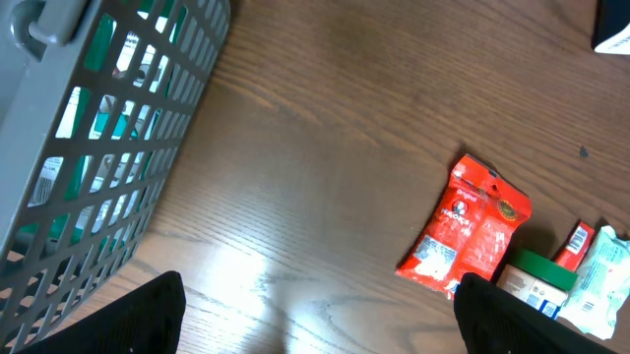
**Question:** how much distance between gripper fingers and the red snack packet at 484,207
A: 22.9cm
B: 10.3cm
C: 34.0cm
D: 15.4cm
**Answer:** C: 34.0cm

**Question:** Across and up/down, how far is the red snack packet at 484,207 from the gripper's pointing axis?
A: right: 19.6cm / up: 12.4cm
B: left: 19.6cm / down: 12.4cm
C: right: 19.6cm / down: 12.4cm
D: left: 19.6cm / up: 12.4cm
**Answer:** C: right: 19.6cm / down: 12.4cm

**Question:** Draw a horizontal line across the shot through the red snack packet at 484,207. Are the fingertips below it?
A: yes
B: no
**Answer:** A: yes

